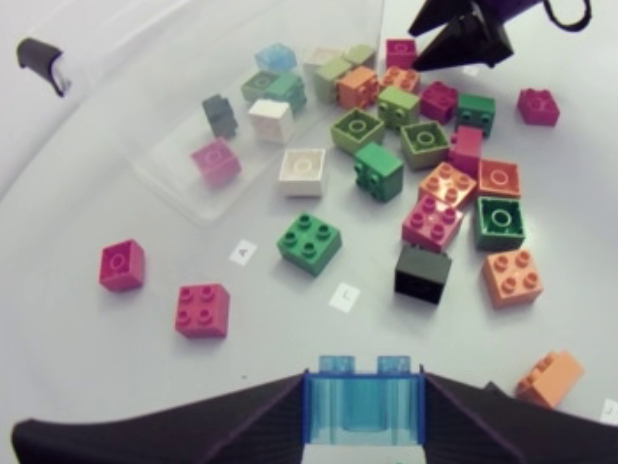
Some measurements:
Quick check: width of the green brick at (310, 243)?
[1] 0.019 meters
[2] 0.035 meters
[2] 0.035 meters
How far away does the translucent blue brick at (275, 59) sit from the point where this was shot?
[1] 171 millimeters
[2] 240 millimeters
[2] 240 millimeters
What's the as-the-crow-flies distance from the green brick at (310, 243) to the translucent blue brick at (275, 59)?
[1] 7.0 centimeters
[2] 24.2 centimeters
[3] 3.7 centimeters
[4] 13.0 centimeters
[4] 13.0 centimeters
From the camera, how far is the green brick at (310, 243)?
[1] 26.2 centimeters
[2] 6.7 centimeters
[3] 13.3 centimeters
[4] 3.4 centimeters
[1] 26.2 centimeters
